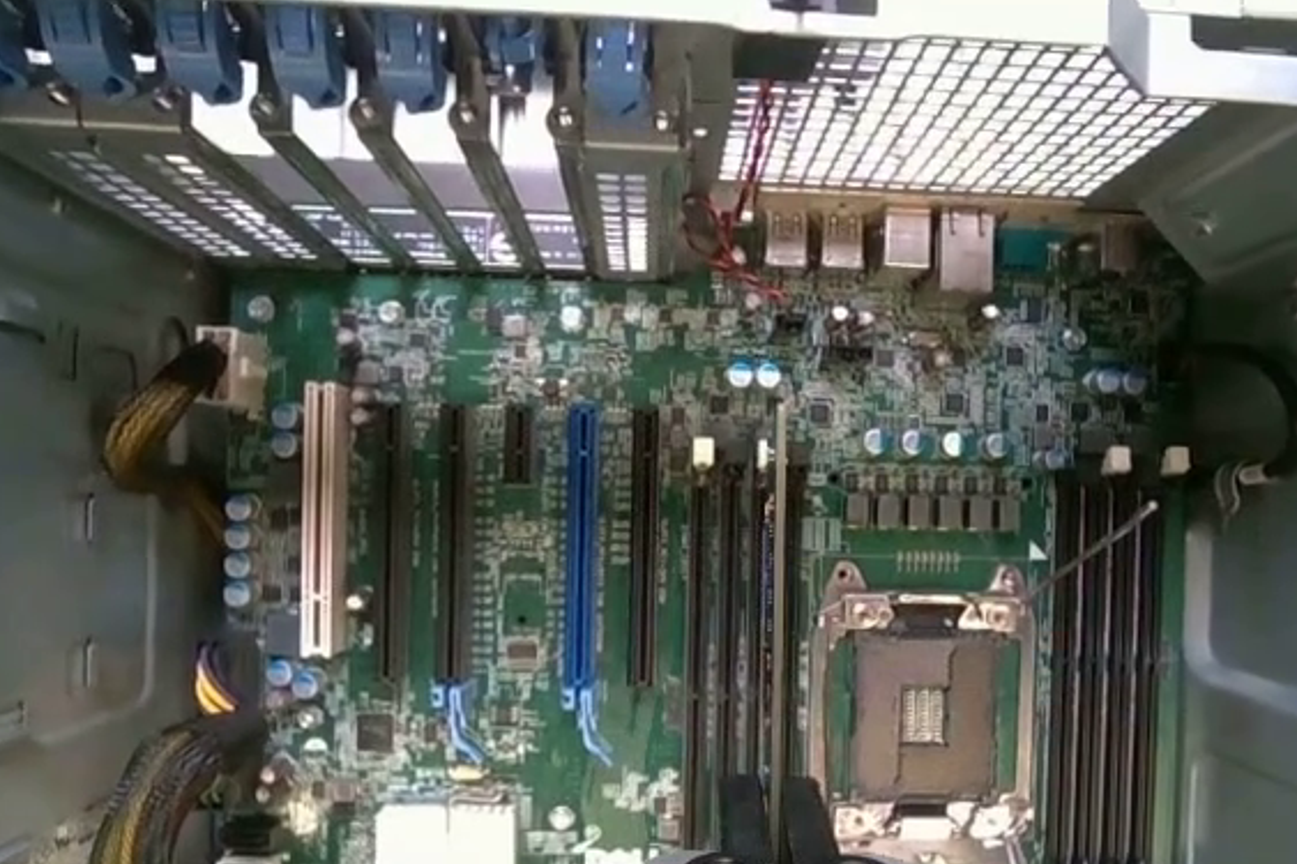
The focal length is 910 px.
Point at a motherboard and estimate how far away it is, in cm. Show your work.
Position in the image: (586, 554)
Edge pixels: (226, 630), (1051, 580)
Size in pixels = √((1051 − 226)² + (630 − 580)²) = 827 px
True size ≈ 27.4 cm
Distance from the camera = focal length × true size ÷ size in pixels = 910 × 27.4 ÷ 827 = 30.1 cm
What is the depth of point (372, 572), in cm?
29.4
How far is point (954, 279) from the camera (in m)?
0.275
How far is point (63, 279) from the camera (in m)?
0.221
